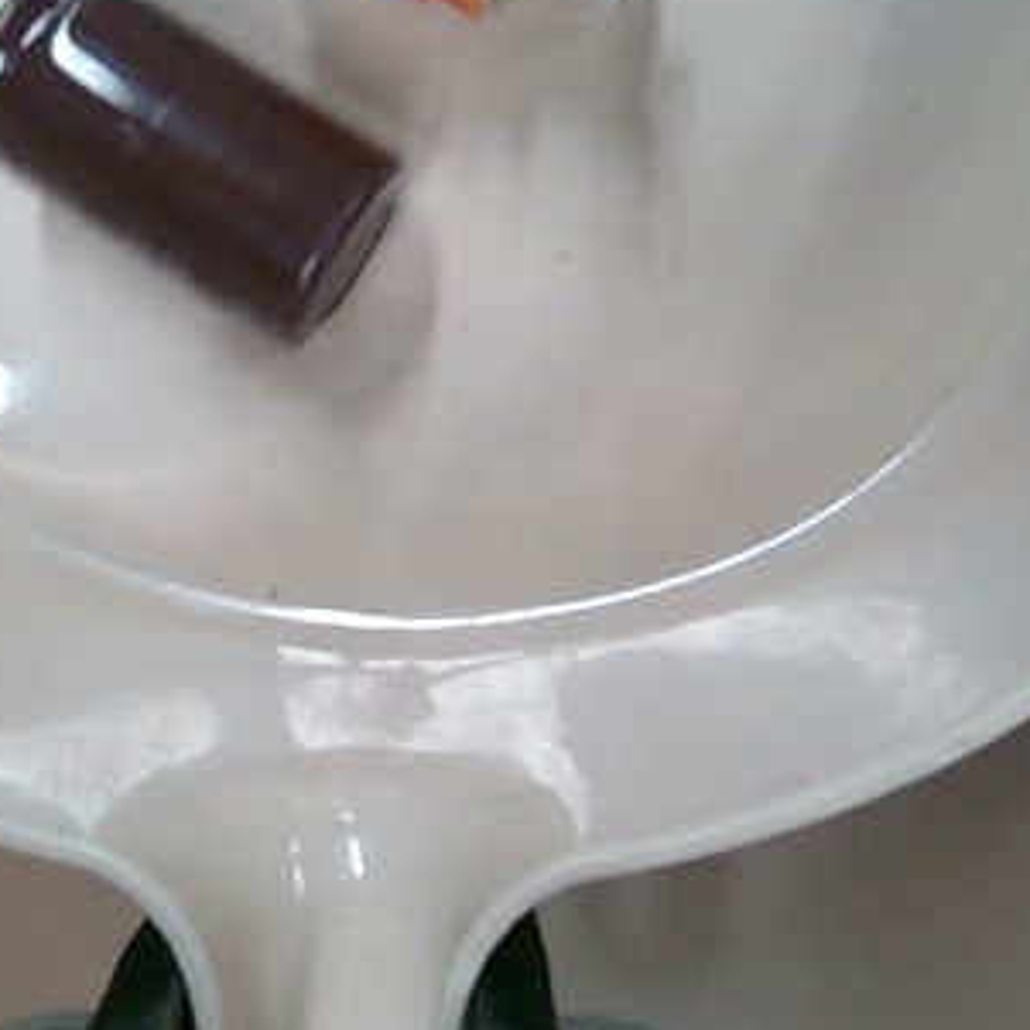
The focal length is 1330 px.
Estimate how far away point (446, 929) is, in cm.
14.7
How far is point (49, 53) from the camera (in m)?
0.195
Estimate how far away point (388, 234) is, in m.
0.207
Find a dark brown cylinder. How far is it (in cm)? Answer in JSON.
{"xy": [97, 94], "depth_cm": 19.5}
